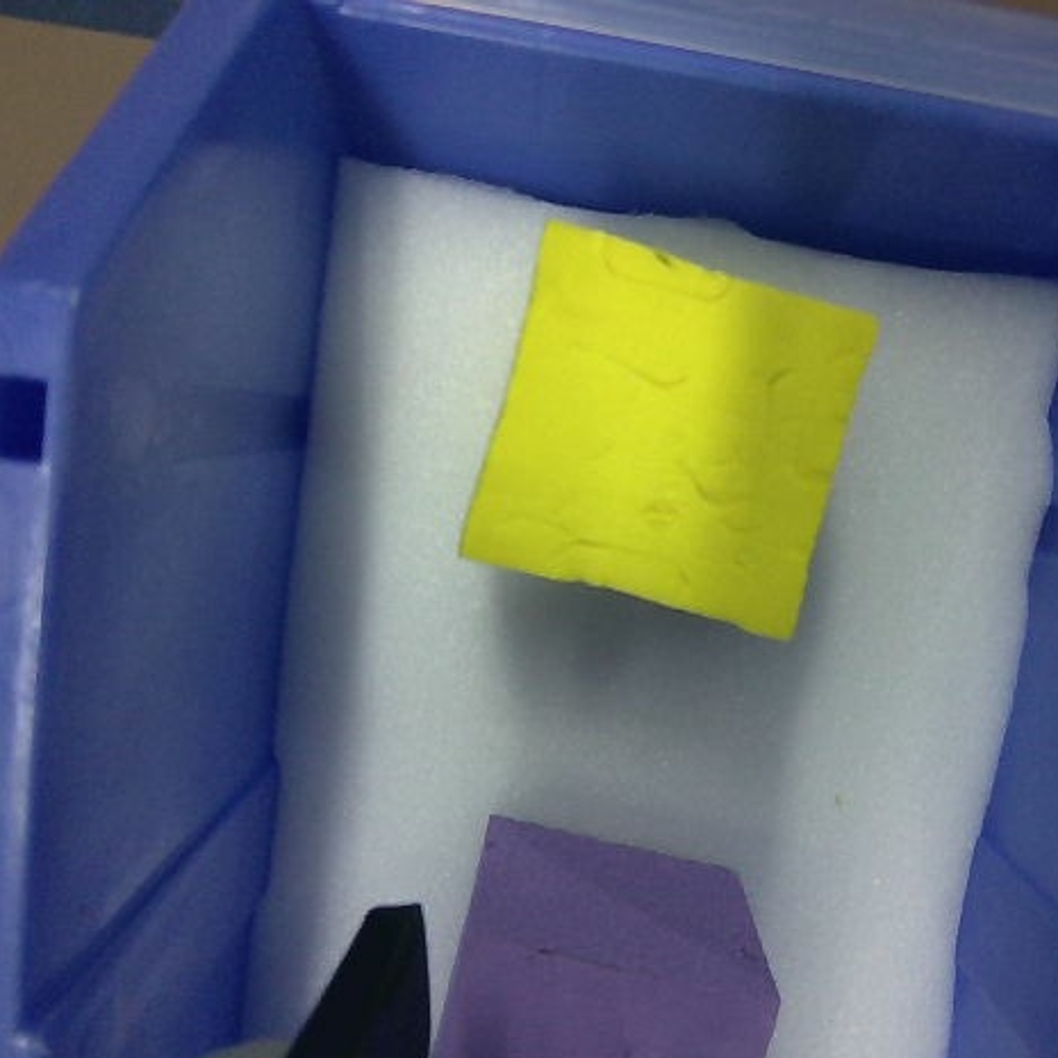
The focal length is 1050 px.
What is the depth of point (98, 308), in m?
0.134
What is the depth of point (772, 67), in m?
0.201
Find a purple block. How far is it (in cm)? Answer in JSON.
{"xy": [610, 972], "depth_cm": 19.2}
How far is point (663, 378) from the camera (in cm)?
17.9
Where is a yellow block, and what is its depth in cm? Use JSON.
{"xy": [670, 431], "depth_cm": 18.0}
